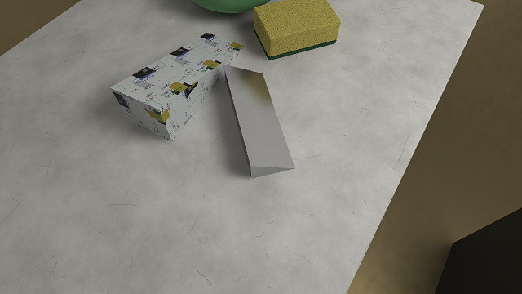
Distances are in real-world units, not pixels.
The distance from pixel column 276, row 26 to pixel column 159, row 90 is 17.9 centimetres.
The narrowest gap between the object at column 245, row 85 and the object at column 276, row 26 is 2.5 centimetres.
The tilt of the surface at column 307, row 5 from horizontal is 0°.
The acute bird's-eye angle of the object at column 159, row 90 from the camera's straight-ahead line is 27°.
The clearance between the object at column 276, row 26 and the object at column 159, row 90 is 2.2 centimetres.
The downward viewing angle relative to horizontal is 60°.
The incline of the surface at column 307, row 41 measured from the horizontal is 90°.
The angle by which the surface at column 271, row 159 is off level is 31°.
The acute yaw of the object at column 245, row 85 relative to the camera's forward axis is 14°.
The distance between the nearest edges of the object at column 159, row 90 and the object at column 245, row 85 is 0.8 centimetres.
